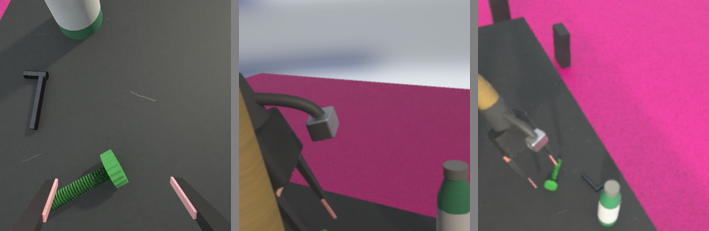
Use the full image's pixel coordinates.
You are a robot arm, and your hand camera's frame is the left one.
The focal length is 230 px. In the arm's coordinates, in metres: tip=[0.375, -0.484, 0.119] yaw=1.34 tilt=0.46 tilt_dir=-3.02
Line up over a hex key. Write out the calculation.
Hex key: at (38, 95)
Going straight down, the gripper lands at: (118, 178)
Error right in the image ≈ -0.072 m
Error up in the image ≈ 0.075 m
Image right, in the arm's axes = (cos(yaw), sin(yaw)) = (cos(1.34), sin(1.34)) = (0.229, 0.973)
Image up, in the arm's axes = (-sin(yaw), cos(yaw)) = (-0.973, 0.229)
Move = error right × image right + error up × image up = -0.072 × (0.229, 0.973) + 0.075 × (-0.973, 0.229) = (-0.089, -0.053) m
Goal = tip + move = (0.375, -0.484) + (-0.089, -0.053) = (0.286, -0.537) m
Length of the move = √((-0.089)² + (-0.053)²) = 0.104 m
Lined up to begin with (within 0.02 m)? 0.104 ≥ 0.02, so no
